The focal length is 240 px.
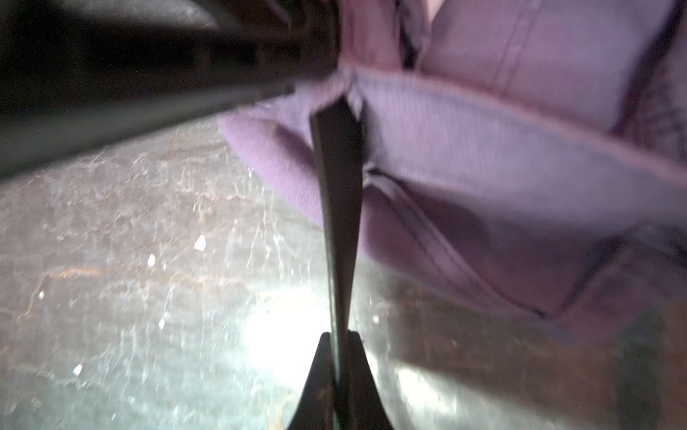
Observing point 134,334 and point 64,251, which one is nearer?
point 134,334

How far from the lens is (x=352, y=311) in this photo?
133 mm

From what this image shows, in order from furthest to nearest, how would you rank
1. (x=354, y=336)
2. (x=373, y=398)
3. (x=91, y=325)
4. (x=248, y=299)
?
(x=91, y=325) > (x=248, y=299) > (x=354, y=336) > (x=373, y=398)

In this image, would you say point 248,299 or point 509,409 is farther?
point 248,299

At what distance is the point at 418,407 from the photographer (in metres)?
0.12

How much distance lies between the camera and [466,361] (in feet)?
0.37

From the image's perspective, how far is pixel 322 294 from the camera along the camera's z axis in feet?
0.46

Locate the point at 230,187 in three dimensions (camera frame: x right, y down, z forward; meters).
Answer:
(-0.075, -0.016, 0.166)

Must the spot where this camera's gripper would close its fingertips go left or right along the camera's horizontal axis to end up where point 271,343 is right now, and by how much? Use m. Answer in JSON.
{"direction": "left", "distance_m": 0.042}

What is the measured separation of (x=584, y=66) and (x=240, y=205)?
0.603 ft

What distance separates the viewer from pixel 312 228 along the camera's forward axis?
144mm

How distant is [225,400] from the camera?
0.15 metres

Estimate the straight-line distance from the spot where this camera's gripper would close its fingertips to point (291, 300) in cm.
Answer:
5.8

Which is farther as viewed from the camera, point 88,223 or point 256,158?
point 88,223

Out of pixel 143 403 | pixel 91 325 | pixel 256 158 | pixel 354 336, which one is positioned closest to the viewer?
pixel 354 336

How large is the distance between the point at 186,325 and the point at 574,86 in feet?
0.81

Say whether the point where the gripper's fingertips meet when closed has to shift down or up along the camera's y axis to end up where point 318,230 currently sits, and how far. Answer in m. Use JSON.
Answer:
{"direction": "up", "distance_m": 0.041}

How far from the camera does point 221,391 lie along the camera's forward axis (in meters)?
0.16

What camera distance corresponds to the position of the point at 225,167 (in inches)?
6.63

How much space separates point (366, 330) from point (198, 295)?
0.391ft

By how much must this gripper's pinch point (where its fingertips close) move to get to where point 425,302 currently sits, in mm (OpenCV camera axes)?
(43, -9, 26)

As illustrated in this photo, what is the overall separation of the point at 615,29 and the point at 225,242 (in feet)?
0.71

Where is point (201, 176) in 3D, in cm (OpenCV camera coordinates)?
(-9.9, -2.4, 17.5)

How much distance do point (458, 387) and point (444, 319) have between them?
29mm

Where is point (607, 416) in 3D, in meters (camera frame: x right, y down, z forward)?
(0.109, 0.077, 0.097)

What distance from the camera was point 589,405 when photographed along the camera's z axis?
3.91 inches

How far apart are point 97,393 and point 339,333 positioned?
0.25m
